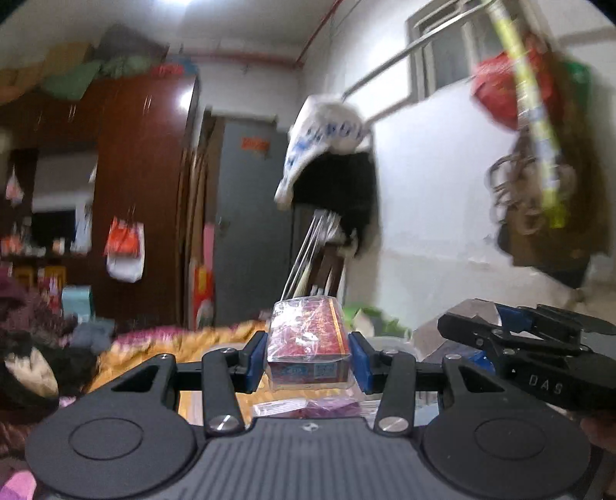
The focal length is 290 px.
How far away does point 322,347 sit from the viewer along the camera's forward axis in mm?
131

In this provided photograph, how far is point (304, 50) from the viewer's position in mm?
2156

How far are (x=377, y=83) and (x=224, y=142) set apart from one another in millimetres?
1607

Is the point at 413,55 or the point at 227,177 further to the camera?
the point at 227,177

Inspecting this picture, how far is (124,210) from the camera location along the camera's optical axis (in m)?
1.943

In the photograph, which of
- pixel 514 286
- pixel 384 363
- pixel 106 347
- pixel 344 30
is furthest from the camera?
pixel 344 30

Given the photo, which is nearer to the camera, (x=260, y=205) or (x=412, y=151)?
(x=412, y=151)

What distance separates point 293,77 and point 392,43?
1883 millimetres

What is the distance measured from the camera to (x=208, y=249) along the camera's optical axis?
2570 millimetres

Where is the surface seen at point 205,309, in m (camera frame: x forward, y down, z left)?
(2.467, 0.326, 0.922)

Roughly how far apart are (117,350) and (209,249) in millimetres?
1699

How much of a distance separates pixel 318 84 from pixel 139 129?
5.204 ft

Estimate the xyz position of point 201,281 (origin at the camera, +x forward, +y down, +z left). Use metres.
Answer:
(2.416, 0.068, 0.939)

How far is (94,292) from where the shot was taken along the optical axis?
6.338 feet

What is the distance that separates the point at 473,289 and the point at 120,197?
2.417 meters

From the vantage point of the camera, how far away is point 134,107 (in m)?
1.787

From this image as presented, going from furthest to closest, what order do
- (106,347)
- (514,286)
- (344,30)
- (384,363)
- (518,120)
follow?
(344,30) → (106,347) → (514,286) → (518,120) → (384,363)

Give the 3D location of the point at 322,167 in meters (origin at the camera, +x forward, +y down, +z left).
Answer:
(1.286, -0.498, -0.067)

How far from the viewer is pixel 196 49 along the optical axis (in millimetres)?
2164

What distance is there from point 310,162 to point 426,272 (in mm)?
704

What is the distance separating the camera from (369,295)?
1.452 meters

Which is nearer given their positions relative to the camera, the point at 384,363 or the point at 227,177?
the point at 384,363

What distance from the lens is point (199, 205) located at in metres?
2.479
